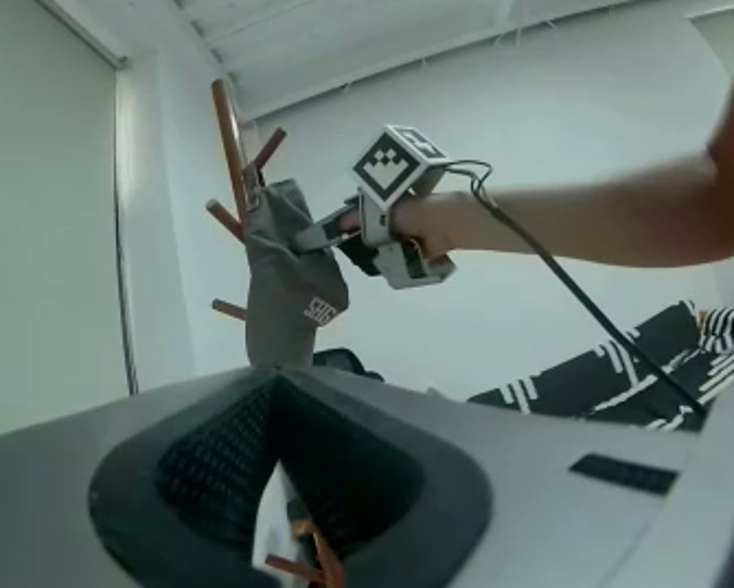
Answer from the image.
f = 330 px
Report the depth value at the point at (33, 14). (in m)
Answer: Depth: 0.51 meters.
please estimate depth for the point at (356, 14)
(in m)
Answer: Around 1.66 meters.
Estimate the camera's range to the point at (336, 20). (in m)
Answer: I'd estimate 1.67 meters.
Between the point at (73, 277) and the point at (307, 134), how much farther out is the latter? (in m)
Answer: Looks like 1.39 meters.
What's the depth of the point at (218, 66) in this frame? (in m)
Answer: The depth is 1.64 meters.
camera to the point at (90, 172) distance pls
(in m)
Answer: Close to 0.88 meters.
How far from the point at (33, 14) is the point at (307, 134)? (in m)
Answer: I'd say 1.85 meters.
